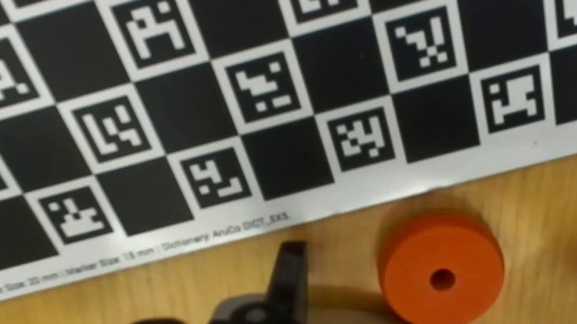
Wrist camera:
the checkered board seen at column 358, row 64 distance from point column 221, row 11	34 mm
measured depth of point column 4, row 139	145 mm
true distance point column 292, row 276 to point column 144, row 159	49 mm
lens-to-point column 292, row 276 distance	133 mm
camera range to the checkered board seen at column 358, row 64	133 mm
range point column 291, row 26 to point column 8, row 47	65 mm
